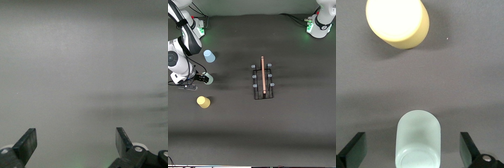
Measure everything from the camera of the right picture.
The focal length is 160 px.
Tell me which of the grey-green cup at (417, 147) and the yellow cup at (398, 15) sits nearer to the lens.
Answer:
The yellow cup is the nearer one.
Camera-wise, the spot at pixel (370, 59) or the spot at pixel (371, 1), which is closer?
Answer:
the spot at pixel (371, 1)
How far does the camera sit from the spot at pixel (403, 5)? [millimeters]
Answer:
The depth is 150mm.
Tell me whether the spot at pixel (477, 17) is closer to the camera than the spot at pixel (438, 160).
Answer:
No
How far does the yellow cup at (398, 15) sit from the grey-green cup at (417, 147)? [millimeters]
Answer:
The distance is about 139mm.
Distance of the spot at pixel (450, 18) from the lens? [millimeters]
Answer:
Its depth is about 231mm.
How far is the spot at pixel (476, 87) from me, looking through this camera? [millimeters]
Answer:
The spot at pixel (476, 87) sits about 257mm away.
